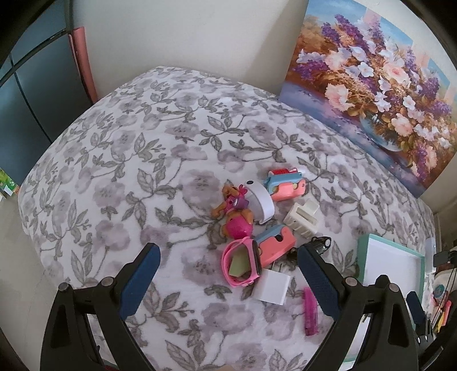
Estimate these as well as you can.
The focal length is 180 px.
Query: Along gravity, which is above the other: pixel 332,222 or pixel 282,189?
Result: pixel 282,189
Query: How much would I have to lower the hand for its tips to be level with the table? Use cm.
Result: 11.0
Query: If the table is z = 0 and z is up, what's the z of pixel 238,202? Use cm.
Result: 3.4
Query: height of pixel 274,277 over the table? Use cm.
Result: 2.4
